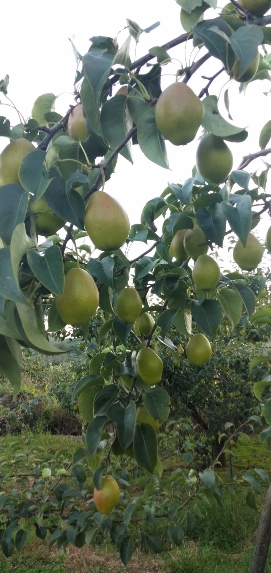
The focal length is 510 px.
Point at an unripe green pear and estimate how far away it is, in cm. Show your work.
Location: (179, 113)
Edge pixels: (177, 82), (179, 144)
Size in the image = sqrt((179 - 177)^2 + (144 - 82)^2) = 62 px
Actual size ≈ 8.6 cm
Depth = focal length * actual size / size in the image = 510 * 8.6 / 62 = 70.7 cm
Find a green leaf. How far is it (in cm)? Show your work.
Location: (95, 83)
Edge pixels: (95, 132), (97, 48)
Size in the image = sqrt((97 - 95)^2 + (132 - 48)^2) = 84 px
Actual size ≈ 10.6 cm
Depth = focal length * actual size / size in the image = 510 * 10.6 / 84 = 64.4 cm
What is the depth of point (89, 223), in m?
0.753
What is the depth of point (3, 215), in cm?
66.8
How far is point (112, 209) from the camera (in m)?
0.751
